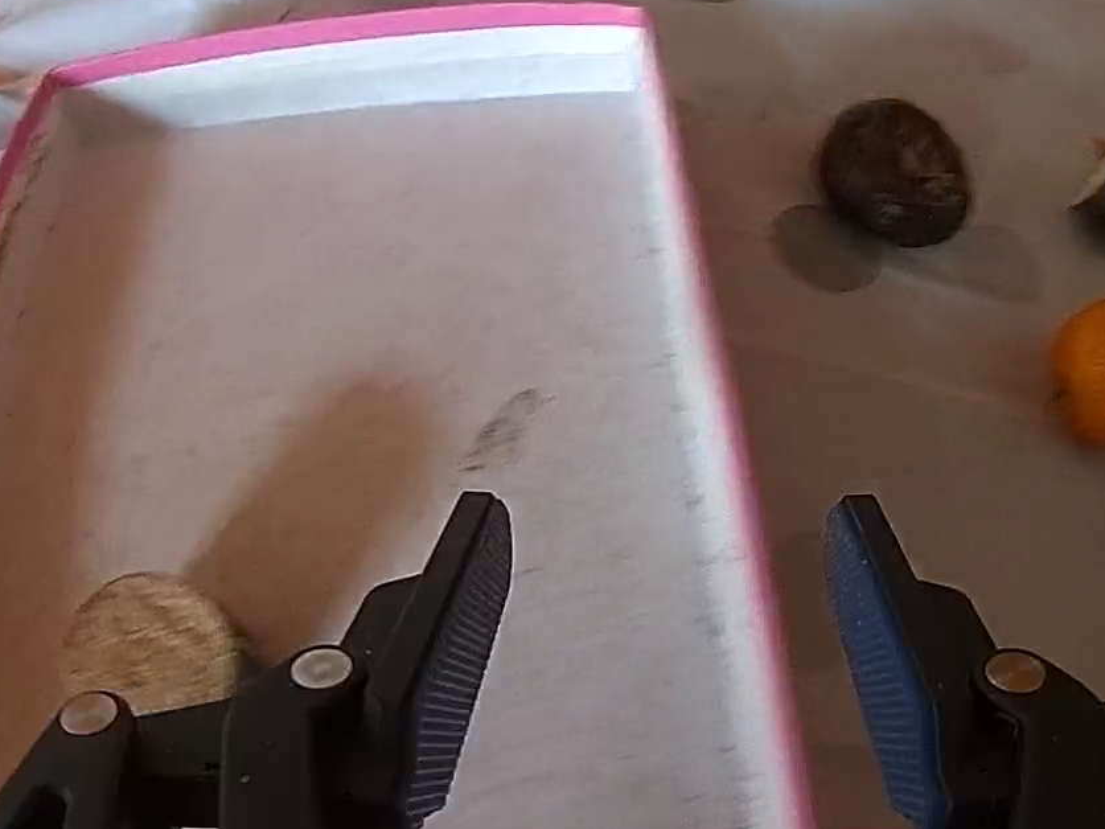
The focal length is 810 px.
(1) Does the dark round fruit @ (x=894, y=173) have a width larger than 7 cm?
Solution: no
